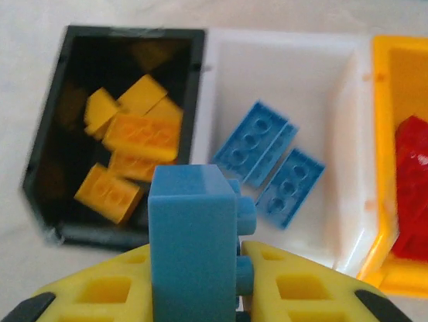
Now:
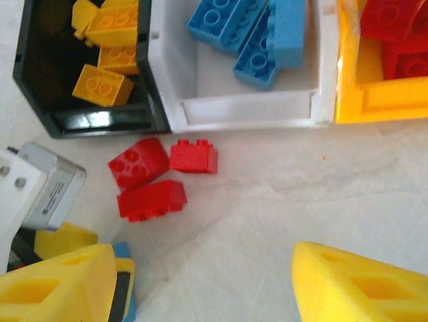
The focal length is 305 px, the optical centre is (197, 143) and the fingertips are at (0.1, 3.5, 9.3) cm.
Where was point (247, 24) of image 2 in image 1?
[270, 162]
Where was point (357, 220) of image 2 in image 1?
out of view
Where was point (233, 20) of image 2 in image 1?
[261, 162]
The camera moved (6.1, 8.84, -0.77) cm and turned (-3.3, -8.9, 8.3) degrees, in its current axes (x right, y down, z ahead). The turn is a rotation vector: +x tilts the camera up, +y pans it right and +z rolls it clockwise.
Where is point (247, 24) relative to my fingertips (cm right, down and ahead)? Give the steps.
In image 1: (270, 162)
Lens distortion: small
With the camera's turn undone = (270, 162) rotated by (3.3, 8.9, -8.3) degrees = (323, 130)
Parallax in y = 130 − 24 = 106 px
Pixels from centre = 130 − 143 = -13 px
Depth = (focal length × move down − pixels from centre × move ahead) / parallax = (305 × 8.84 − (-13) × (-0.77)) / 106 = (2696.2 − 10.01) / 106 = 2686.19 / 106 = 25.3 cm
Right of the camera = (x − centre x) × depth / focal length = (247 − 197) × 25.3 / 305 = 4.1 cm
Down from the camera = (y − centre y) × depth / focal length = (24 − 143) × 25.3 / 305 = -9.9 cm
From the fingertips = (right, down, depth) − fingertips = (4.1, -9.9, 25.3) − (0.1, 3.5, 9.3) = (4.0, -13.4, 16.0) cm
Between the fingers? no
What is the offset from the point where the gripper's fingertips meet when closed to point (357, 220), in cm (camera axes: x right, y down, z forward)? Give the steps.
In image 1: out of view, so can't triangulate
Depth ≈ 22.0 cm
Right of the camera = (x − centre x) × depth / focal length = (357 − 197) × 22.0 / 305 = 11.5 cm
Down from the camera = (y − centre y) × depth / focal length = (220 − 143) × 22.0 / 305 = 5.6 cm
From the fingertips = (right, down, depth) − fingertips = (11.5, 5.6, 22.0) − (0.1, 3.5, 9.3) = (11.4, 2.1, 12.7) cm
Between the fingers? no
